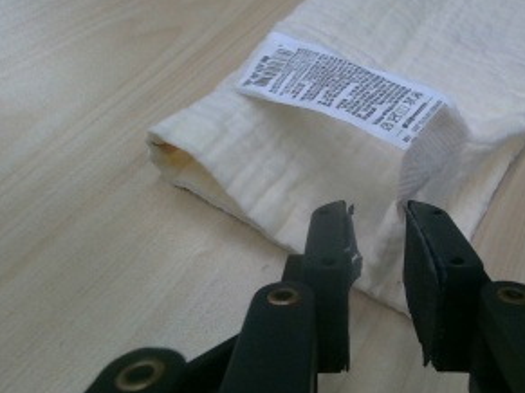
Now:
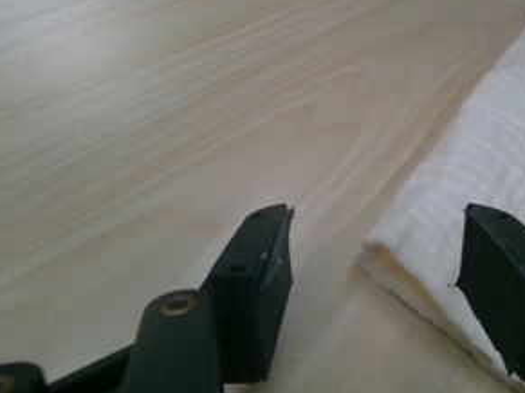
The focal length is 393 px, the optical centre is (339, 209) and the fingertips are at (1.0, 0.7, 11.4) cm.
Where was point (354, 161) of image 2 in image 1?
[171, 57]
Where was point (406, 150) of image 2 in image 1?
[225, 43]
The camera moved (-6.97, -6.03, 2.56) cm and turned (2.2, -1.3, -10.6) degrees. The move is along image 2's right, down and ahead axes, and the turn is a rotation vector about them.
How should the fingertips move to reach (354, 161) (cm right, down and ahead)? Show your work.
In image 1: (171, 57)
Lens distortion: small
Without the rotation = (171, 57) rotated by (-2.2, 1.3, 10.6) degrees = (212, 49)
Shift in x = 212 − 354 = -142 px
Pixels from centre = 212 − 339 = -127 px
Depth = (focal length × move right − pixels from centre × move ahead) ÷ shift = (393 × (-6.97) − (-127) × 2.56) ÷ (-142) = (-2739.21 − (-325.12)) ÷ (-142) = -2414.09 ÷ (-142) = 17.0 cm
Right of the camera = (x − centre x) × depth ÷ focal length = (354 − 339) × 17.0 ÷ 393 = 0.6 cm
Down from the camera = (y − centre y) × depth ÷ focal length = (161 − 209) × 17.0 ÷ 393 = -2.1 cm
From the fingertips = (right, down, depth) − fingertips = (0.6, -2.1, 17.0) − (1.0, 0.7, 11.4) = (-0.4, -2.8, 5.6) cm
Between the fingers? no
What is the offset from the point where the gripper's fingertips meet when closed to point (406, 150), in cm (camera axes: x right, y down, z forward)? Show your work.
In image 1: (225, 43)
Lens distortion: small
Without the rotation = (225, 43) rotated by (-2.2, 1.3, 10.6) degrees = (267, 44)
Shift in x = 267 − 406 = -139 px
Pixels from centre = 267 − 339 = -72 px
Depth = (focal length × move right − pixels from centre × move ahead) ÷ shift = (393 × (-6.97) − (-72) × 2.56) ÷ (-139) = (-2739.21 − (-184.32)) ÷ (-139) = -2554.89 ÷ (-139) = 18.4 cm
Right of the camera = (x − centre x) × depth ÷ focal length = (406 − 339) × 18.4 ÷ 393 = 3.1 cm
Down from the camera = (y − centre y) × depth ÷ focal length = (150 − 209) × 18.4 ÷ 393 = -2.8 cm
From the fingertips = (right, down, depth) − fingertips = (3.1, -2.8, 18.4) − (1.0, 0.7, 11.4) = (2.1, -3.5, 7.0) cm
Between the fingers? no
